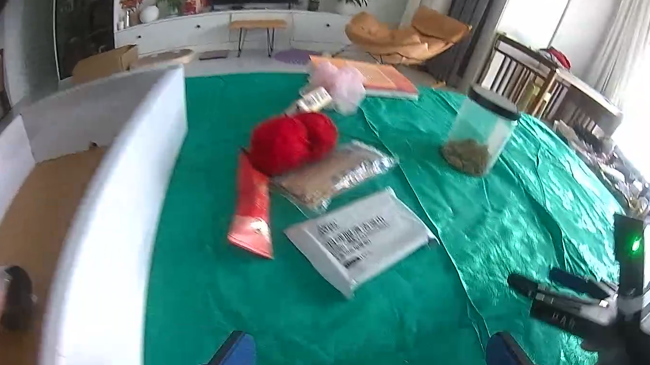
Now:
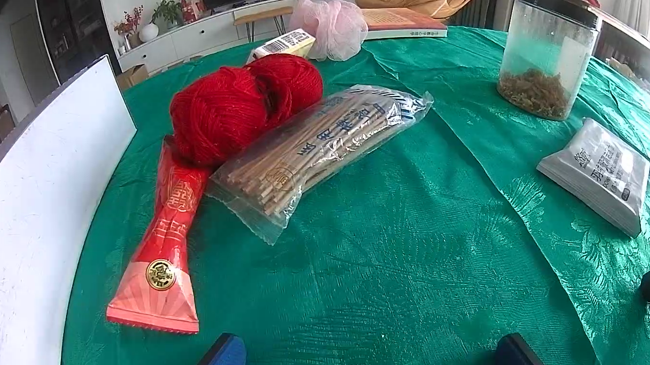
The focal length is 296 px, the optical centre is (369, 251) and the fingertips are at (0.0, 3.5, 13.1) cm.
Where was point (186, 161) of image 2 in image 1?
[261, 170]
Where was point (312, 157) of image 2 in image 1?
[336, 183]
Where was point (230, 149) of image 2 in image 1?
[288, 168]
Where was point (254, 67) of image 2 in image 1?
[305, 121]
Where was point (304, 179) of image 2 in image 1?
[330, 193]
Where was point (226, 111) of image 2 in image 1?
[293, 148]
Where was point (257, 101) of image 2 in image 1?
[306, 143]
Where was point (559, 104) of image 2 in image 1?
[481, 166]
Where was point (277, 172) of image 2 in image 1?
[317, 187]
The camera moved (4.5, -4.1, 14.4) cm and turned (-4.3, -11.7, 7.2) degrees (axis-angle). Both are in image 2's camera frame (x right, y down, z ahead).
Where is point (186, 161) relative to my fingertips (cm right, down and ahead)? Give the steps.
In image 1: (261, 170)
Lens distortion: too large to triangulate
Estimated depth ≈ 14.4 cm
Right of the camera ≈ -10.8 cm
Down from the camera ≈ -5.3 cm
Offset = (right, down, depth) - fingertips = (-10.8, -5.3, 14.4) - (0.0, 3.5, 13.1) = (-10.8, -8.8, 1.3) cm
Between the fingers? no
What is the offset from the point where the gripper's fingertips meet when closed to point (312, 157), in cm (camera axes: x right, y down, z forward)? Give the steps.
In image 1: (336, 183)
Lens distortion: small
Without the rotation = (336, 183) rotated by (4.3, 11.7, -7.2) degrees = (387, 160)
Shift in x = 387 - 312 = 75 px
Pixels from centre = 387 - 369 = 18 px
Depth = (focal length × move right - pixels from centre × move ahead) / shift = (296 × 4.5 - 18 × 14.4) / 75 = (1332 - 259.2) / 75 = 1072.8 / 75 = 14.3 cm
Right of the camera ≈ -2.9 cm
Down from the camera ≈ -4.8 cm
Offset = (right, down, depth) - fingertips = (-2.9, -4.8, 14.3) - (0.0, 3.5, 13.1) = (-2.9, -8.3, 1.2) cm
Between the fingers? no
